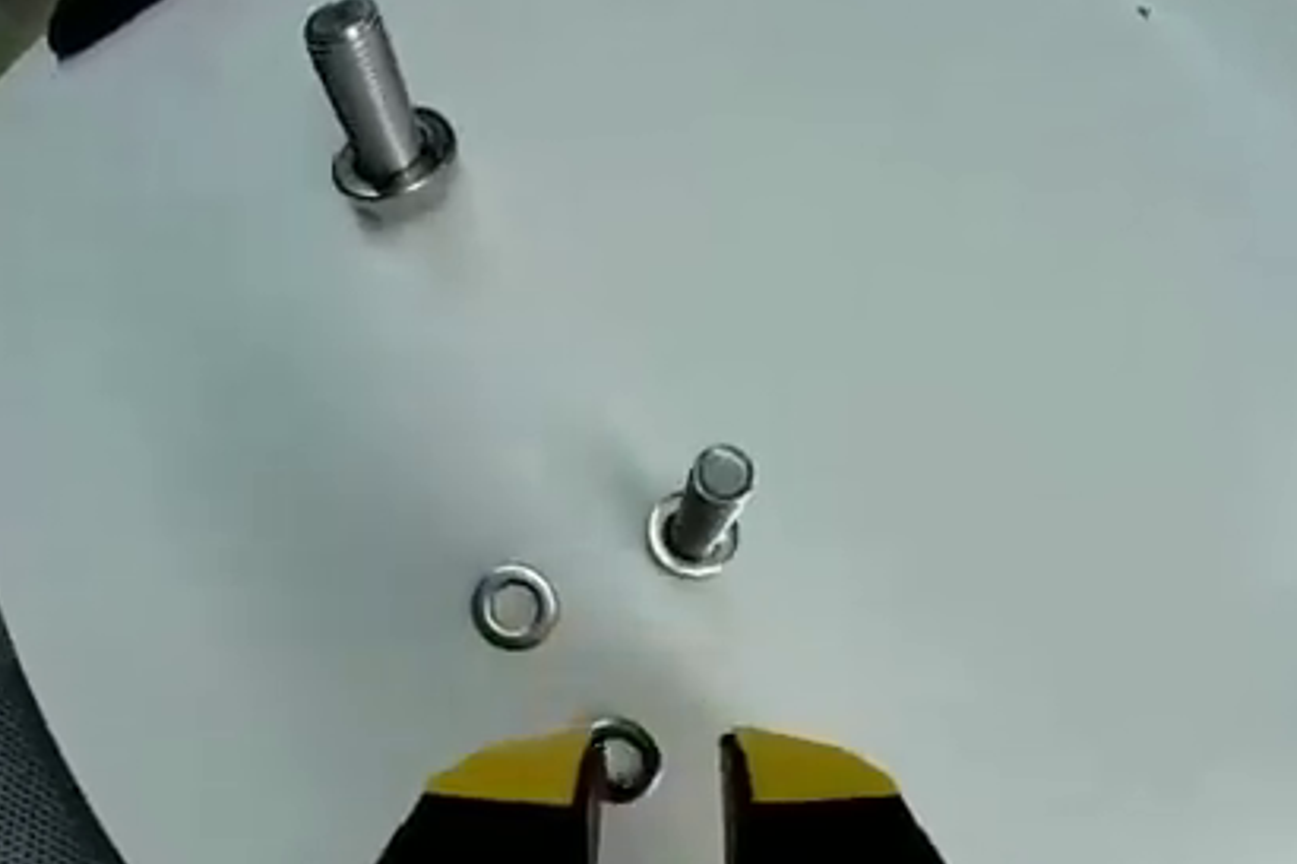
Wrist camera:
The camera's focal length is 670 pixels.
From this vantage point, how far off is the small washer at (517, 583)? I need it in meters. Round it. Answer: 0.15 meters
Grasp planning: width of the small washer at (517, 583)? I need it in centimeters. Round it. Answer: 2 centimeters
